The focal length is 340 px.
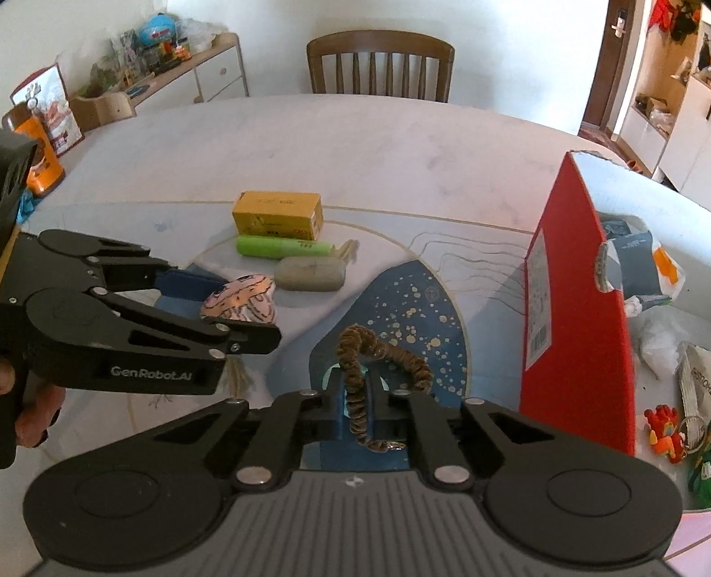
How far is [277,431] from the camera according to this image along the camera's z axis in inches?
2.79

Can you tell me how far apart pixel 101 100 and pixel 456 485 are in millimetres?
923

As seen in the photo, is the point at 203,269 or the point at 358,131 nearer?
the point at 203,269

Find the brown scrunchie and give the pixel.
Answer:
[357,392]

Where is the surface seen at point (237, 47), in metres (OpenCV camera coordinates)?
(-0.422, -0.874, 0.930)

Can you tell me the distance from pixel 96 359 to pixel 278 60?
1.259 meters

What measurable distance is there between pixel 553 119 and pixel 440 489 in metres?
1.350

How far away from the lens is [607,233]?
0.595 feet

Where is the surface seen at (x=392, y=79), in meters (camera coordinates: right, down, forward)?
(0.121, -0.675, 0.931)

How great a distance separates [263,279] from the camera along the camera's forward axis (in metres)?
0.213

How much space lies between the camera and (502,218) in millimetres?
291

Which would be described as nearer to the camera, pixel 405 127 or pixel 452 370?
pixel 452 370

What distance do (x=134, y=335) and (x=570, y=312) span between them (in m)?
0.197

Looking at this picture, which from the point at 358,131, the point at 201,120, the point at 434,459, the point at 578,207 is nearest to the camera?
the point at 434,459

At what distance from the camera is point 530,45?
0.787 metres

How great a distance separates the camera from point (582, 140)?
1.344 feet

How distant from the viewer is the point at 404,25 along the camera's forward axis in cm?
84.3

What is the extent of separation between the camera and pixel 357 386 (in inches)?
5.23
